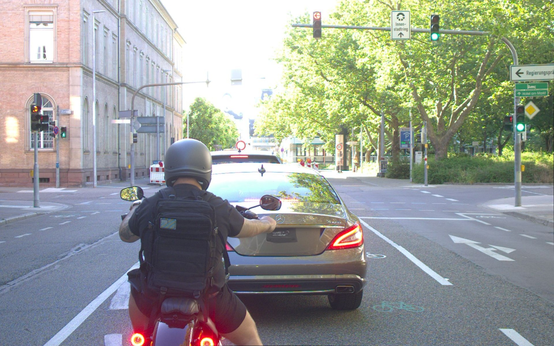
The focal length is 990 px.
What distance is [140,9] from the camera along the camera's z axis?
64209 millimetres

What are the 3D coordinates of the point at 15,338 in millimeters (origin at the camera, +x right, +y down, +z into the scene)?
(-2217, 1432, 8435)

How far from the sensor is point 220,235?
4987 millimetres

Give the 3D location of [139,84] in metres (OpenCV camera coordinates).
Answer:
(-8.73, -5.44, 63.63)

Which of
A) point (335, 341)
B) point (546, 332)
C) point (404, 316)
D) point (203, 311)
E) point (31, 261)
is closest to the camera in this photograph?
point (203, 311)

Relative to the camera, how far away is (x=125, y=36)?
5973 cm

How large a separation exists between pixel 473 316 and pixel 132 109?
52.5 metres

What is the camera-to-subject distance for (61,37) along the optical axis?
1912 inches

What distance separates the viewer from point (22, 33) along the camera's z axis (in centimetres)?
4835

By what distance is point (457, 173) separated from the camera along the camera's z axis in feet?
178

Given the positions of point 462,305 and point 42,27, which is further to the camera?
point 42,27

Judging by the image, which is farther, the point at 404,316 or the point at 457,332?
the point at 404,316

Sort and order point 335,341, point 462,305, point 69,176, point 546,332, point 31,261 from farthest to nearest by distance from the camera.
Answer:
point 69,176 > point 31,261 > point 462,305 > point 546,332 > point 335,341

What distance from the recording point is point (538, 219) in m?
25.2

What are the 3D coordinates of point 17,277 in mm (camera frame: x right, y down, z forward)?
(-3371, 1409, 12925)

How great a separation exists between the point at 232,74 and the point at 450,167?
1342 cm

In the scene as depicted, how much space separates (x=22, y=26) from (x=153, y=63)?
22.7 meters

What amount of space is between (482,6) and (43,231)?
40.2m

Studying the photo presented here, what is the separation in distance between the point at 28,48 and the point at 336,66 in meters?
27.8

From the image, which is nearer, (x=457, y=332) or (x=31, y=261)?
(x=457, y=332)

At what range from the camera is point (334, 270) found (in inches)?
336

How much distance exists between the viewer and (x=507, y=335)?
8.52 meters

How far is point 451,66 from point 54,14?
20.4 metres
